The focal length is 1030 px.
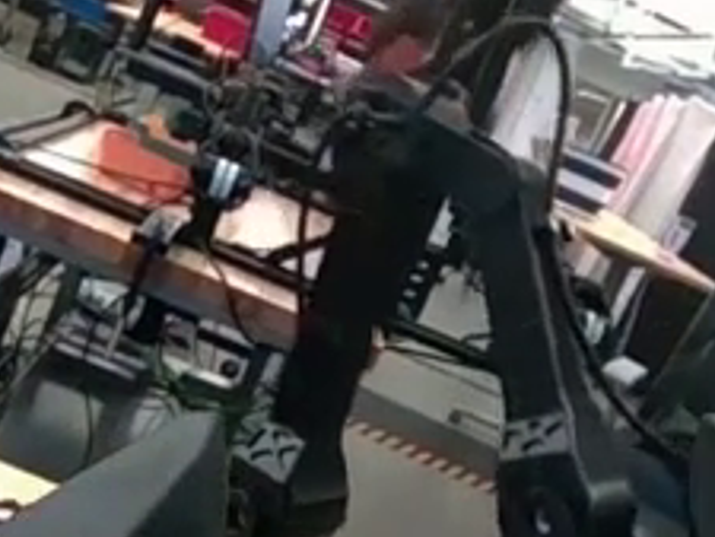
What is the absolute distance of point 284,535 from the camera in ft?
2.13

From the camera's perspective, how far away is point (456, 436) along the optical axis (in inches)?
162.08

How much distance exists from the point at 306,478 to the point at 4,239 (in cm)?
132.4

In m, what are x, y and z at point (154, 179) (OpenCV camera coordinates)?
(-0.400, -0.175, 2.050)

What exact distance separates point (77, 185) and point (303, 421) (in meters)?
1.32

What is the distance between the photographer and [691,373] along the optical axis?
10.579 feet

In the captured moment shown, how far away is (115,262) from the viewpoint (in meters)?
1.71

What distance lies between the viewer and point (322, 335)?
0.66m

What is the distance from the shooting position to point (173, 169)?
2131 millimetres

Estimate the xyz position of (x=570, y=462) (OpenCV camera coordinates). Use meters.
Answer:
(0.113, 0.102, 0.539)

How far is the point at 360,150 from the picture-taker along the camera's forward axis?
63.7 cm

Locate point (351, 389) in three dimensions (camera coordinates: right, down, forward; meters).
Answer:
(-0.004, 0.079, 0.669)

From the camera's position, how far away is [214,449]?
97 millimetres

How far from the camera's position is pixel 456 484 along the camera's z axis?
11.966 ft
